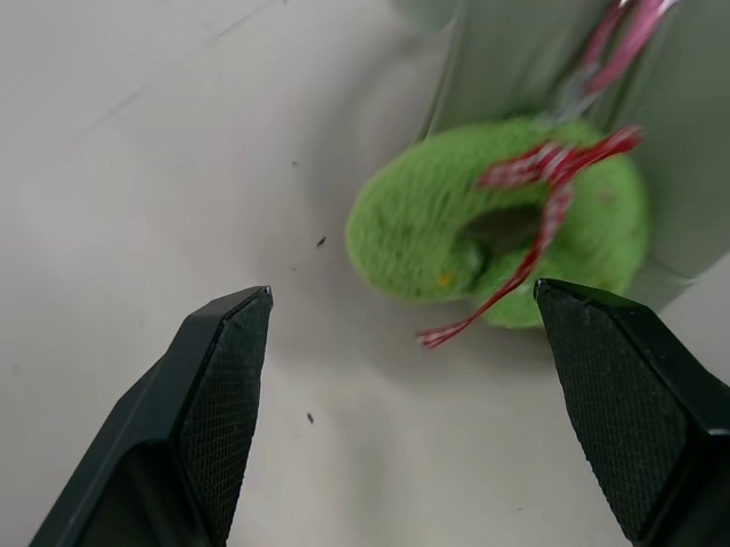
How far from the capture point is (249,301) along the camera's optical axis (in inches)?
3.51

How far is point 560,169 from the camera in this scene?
0.11m

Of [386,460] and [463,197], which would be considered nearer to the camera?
[463,197]

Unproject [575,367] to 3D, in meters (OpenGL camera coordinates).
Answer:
(0.040, -0.018, -0.085)

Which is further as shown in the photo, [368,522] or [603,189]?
[368,522]

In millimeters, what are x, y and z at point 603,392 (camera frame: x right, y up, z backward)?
(40, -20, -74)

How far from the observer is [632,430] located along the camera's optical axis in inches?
2.63

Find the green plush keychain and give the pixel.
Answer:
[501,223]

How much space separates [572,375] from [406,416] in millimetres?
89

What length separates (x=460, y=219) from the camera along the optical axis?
0.397ft

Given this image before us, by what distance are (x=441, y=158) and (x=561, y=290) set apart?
0.05m

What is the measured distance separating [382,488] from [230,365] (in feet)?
0.34

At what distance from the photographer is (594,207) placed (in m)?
0.11

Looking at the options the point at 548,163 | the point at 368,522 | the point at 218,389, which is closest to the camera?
the point at 218,389

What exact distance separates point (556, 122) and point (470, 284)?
5.0 cm

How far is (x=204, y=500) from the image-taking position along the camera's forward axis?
0.06 metres

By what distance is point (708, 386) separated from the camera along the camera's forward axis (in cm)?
6.0

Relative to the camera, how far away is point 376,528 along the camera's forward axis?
147 mm
